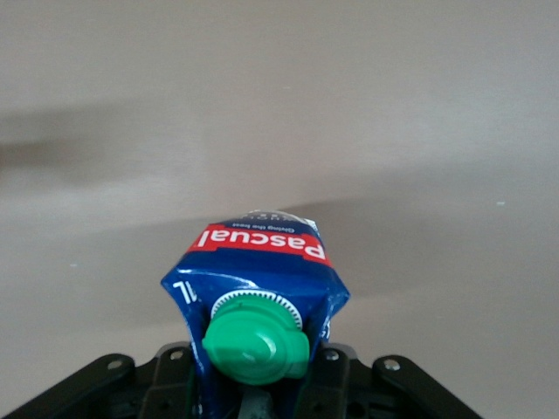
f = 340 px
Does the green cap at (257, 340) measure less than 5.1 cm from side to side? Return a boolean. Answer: True
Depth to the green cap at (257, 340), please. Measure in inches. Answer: 4.2 in
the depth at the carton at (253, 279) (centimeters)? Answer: 11.3 cm
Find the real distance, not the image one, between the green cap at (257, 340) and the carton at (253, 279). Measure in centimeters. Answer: 1.9 cm
